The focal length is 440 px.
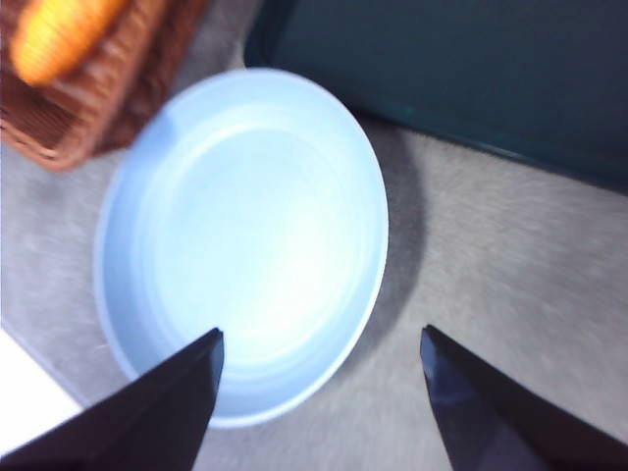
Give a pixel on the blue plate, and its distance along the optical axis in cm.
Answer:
(245, 246), 27.2 cm

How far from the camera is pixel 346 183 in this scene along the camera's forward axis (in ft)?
0.817

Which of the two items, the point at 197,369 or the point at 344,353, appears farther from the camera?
the point at 344,353

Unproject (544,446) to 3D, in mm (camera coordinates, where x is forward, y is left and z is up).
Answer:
(67, -34, -32)

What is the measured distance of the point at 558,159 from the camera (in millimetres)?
200

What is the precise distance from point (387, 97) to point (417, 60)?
0.025 meters

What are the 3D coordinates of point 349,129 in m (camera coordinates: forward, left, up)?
(0.235, -0.015, 0.056)

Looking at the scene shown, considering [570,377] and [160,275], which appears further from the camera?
[160,275]

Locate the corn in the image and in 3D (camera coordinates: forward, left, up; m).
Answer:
(58,34), at (0.322, 0.191, 0.145)

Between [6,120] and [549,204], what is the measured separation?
1.125 ft

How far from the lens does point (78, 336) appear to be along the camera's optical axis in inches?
12.78

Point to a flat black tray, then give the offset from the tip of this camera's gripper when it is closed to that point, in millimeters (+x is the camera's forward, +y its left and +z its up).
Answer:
(471, 69), offset (103, -75, 114)

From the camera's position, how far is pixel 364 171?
0.795 ft

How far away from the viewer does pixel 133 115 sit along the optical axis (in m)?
0.293

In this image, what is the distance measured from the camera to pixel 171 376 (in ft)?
0.303

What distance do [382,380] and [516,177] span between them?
119 mm

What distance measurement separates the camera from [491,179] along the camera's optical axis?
0.708 feet

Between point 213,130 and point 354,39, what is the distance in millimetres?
105

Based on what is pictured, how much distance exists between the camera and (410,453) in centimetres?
21.2

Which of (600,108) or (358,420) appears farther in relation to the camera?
(358,420)
